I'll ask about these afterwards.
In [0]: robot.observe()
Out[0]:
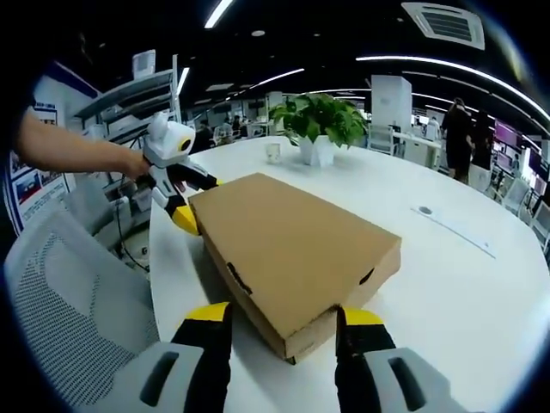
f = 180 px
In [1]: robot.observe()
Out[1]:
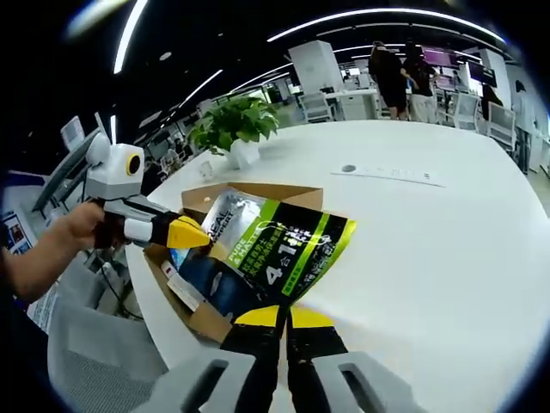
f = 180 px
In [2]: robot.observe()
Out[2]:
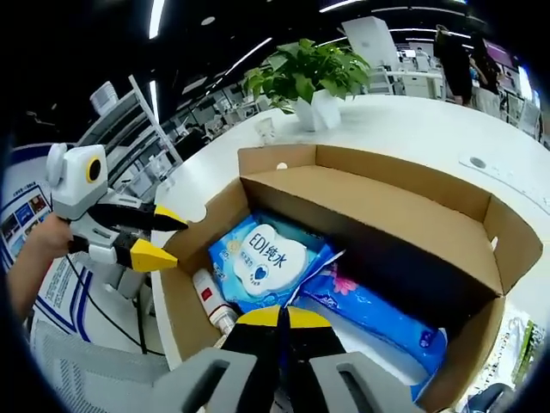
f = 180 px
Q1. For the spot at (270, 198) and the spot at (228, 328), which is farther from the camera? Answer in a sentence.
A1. It would be the spot at (270, 198).

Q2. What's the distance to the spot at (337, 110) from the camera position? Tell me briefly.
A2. 48.8 cm from the camera.

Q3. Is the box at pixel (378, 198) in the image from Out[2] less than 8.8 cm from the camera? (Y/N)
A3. N.

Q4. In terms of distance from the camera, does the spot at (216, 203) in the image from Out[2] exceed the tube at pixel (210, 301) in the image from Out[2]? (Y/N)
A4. Y.

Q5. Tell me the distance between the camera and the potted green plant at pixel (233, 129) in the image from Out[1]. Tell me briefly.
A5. Estimated at 59.0 cm.

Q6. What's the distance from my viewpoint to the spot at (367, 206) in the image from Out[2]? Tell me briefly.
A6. Looks like 13.3 cm.

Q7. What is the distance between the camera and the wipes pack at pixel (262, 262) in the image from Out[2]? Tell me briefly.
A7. Roughly 18.9 cm from the viewpoint.

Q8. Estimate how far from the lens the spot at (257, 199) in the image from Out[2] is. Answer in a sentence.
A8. The camera is 23.1 cm from the spot at (257, 199) in the image from Out[2].

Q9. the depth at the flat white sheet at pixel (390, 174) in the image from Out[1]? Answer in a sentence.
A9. It's 38.0 cm away.

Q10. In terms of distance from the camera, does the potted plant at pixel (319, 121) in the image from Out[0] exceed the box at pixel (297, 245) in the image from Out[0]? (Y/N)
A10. Y.

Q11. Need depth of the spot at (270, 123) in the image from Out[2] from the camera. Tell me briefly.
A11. About 56.5 cm.

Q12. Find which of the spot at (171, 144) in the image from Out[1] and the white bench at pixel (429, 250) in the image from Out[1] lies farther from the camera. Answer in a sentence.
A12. The more distant is the spot at (171, 144) in the image from Out[1].

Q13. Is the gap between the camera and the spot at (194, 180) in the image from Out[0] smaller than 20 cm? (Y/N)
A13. N.

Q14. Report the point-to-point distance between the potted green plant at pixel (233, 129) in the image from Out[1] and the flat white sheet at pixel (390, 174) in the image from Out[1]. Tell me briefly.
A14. 53.9 cm

